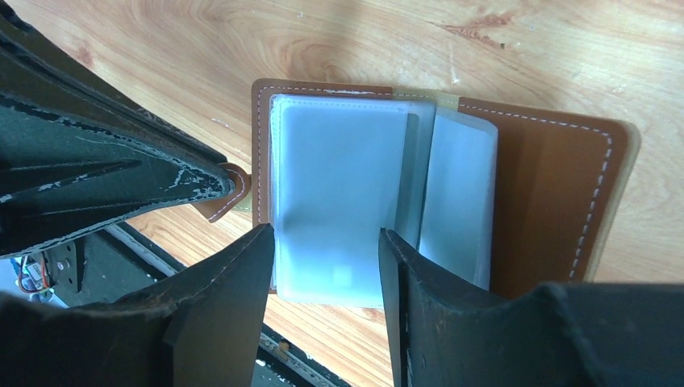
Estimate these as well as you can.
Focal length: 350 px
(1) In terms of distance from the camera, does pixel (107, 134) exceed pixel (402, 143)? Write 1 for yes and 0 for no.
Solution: 0
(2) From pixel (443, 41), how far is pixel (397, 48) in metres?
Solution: About 0.019 m
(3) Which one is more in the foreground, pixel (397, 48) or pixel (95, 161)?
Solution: Pixel (95, 161)
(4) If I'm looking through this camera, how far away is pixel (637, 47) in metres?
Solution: About 0.111 m
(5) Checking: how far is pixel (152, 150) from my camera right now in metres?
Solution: About 0.117 m
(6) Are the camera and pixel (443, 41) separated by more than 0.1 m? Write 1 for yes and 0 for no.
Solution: 1
